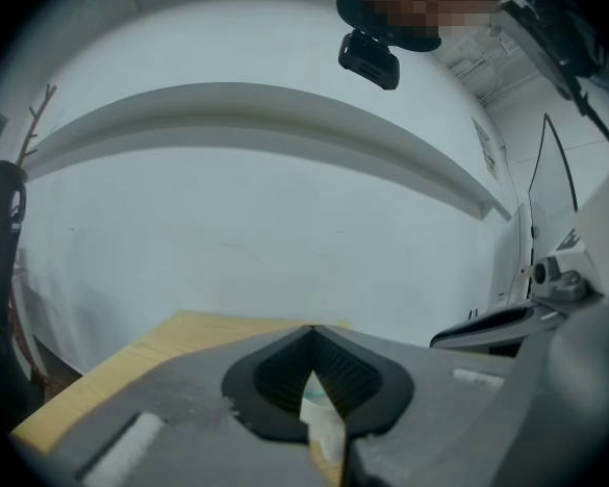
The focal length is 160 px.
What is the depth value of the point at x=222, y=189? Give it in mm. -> The depth is 463 millimeters.
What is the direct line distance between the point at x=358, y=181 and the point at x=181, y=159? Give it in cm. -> Straight line: 65 centimeters.
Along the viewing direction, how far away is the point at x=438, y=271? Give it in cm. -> The camera is 68 centimeters from the point at x=438, y=271.
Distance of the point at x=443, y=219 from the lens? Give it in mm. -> Looks like 687 millimeters.
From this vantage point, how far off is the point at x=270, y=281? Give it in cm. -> Close to 50 centimeters.
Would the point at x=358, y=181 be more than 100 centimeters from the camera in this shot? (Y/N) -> N
